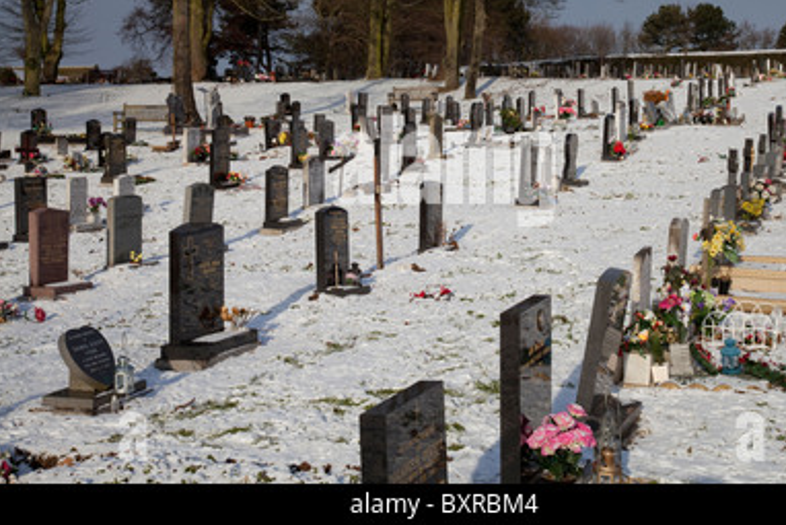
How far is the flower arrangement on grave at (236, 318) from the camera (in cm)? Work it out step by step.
Edges: (220, 313), (254, 315)
True span: about 38.5 cm
Span in the image = sqrt((254 - 220)^2 + (315 - 313)^2) = 34 px
Focal length: about 870 px
Depth = focal length * true span / span in the image = 870 * 38.5 / 34 = 985.1 cm
